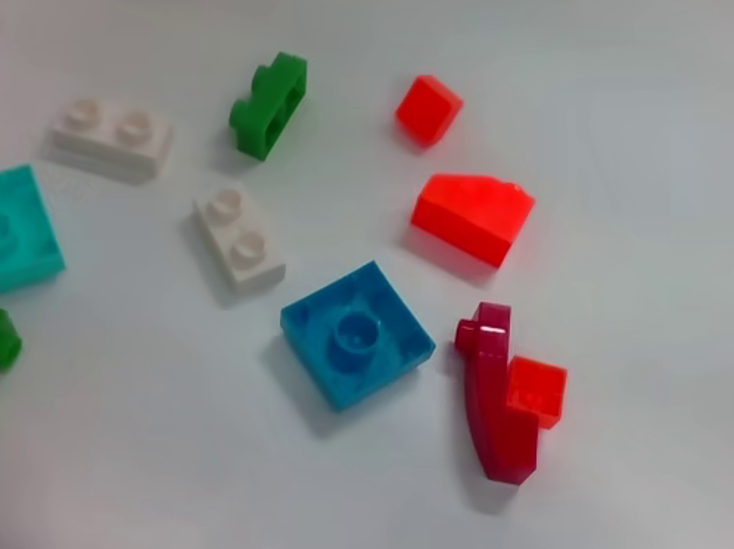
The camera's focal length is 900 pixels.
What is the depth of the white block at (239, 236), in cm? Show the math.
Actual size: about 3.1 cm
Edges: (218, 190), (263, 286)
Size in pixels = sqrt((263 - 218)^2 + (286 - 190)^2) = 106 px
Distance = focal length * actual size / size in pixels = 900 * 3.1 / 106 = 26.3 cm
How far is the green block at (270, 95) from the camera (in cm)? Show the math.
Actual size: about 3.5 cm
Edges: (238, 149), (295, 56)
Size in pixels = sqrt((295 - 238)^2 + (149 - 56)^2) = 109 px
Distance = focal length * actual size / size in pixels = 900 * 3.5 / 109 = 28.9 cm
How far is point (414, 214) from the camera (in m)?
0.274
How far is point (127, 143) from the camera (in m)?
0.266
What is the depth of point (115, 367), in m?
0.243
